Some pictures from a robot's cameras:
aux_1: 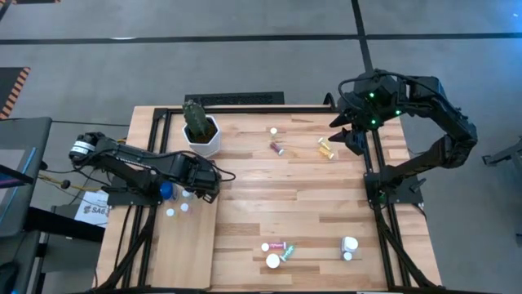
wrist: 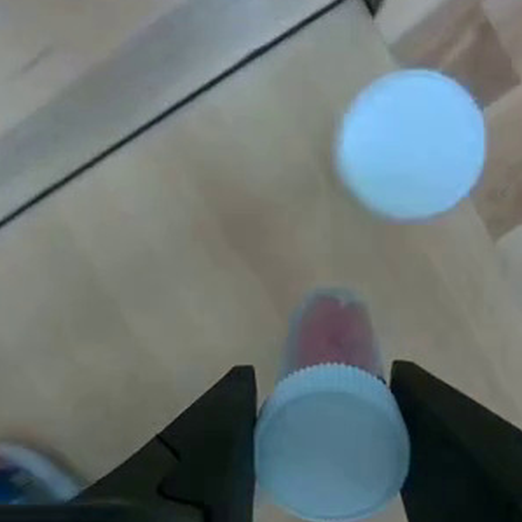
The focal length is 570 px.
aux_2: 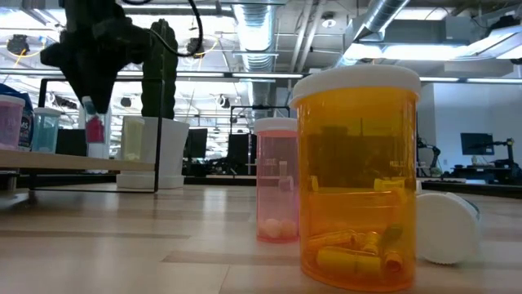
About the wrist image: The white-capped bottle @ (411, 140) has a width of 2.6cm.
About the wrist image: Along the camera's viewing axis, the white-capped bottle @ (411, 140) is 10.1cm out.
